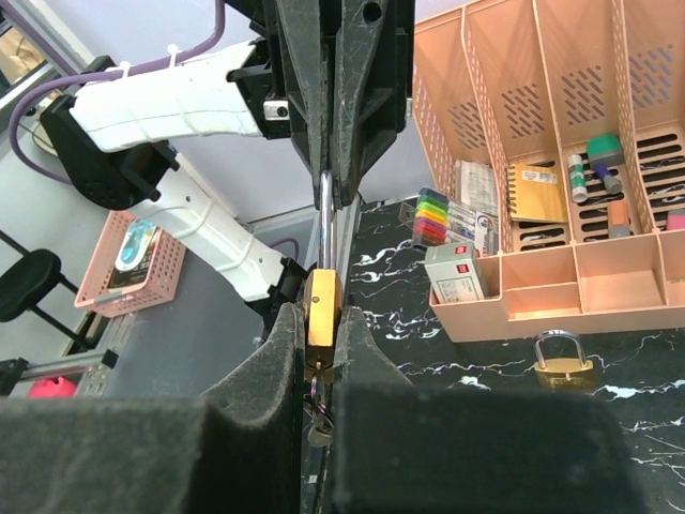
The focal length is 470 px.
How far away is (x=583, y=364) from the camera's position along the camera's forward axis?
463mm

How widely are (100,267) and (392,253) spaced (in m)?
0.671

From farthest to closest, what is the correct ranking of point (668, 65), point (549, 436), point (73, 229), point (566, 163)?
point (73, 229) → point (566, 163) → point (668, 65) → point (549, 436)

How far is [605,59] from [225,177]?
2.195 ft

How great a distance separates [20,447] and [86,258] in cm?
277.7

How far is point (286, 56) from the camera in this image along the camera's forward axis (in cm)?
21.5

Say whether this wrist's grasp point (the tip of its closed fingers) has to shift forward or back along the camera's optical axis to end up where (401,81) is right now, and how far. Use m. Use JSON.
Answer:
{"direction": "forward", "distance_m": 0.085}

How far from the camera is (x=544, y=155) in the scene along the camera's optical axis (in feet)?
2.325

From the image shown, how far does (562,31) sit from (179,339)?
31.01 inches

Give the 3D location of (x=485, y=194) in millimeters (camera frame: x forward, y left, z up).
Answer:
(690, -214, 94)

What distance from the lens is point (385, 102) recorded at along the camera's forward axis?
0.232 meters

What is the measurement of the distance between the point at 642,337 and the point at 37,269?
77.14 inches

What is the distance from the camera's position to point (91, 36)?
2.394 feet

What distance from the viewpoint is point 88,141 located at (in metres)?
0.429

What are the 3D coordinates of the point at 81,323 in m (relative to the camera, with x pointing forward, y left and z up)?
(2.302, 1.286, -0.331)

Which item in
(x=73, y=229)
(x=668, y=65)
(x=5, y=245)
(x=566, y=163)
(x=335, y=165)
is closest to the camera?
(x=335, y=165)

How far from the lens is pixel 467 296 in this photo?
539 millimetres

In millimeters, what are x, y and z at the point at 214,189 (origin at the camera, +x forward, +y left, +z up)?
(953, 260, 138)

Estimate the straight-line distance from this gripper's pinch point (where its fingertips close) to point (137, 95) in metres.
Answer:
0.329

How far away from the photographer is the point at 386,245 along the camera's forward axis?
0.773m

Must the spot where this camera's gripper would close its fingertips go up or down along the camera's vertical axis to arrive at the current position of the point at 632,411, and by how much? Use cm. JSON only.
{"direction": "down", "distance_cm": 13.8}

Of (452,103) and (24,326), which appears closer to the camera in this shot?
(452,103)

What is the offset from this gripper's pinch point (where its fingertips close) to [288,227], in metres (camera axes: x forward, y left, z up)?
(0.786, 0.103, 0.078)

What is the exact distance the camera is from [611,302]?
513mm

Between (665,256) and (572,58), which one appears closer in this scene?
(665,256)

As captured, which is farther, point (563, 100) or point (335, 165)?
point (563, 100)

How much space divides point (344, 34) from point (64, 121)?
1.099 feet
